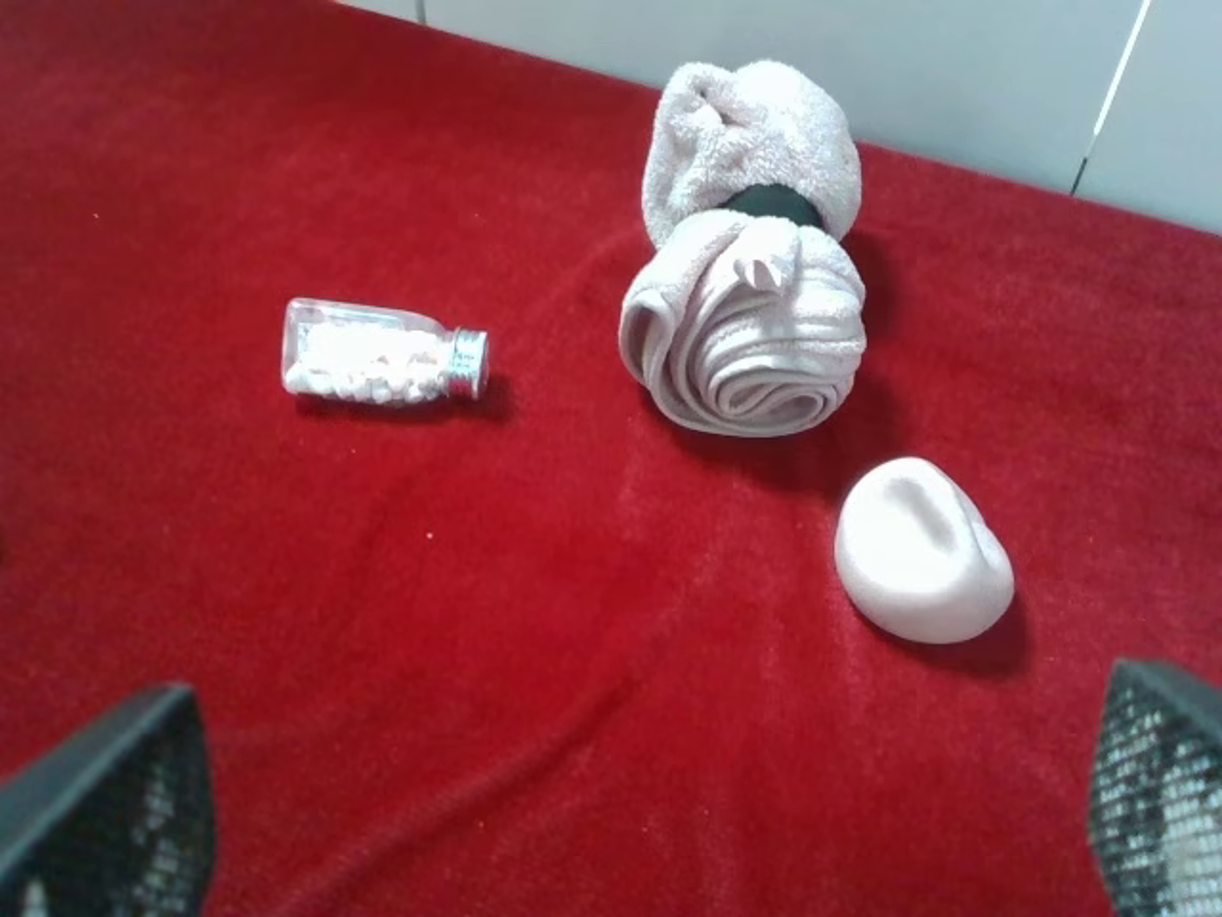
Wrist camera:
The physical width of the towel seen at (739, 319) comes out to 9.9 cm.
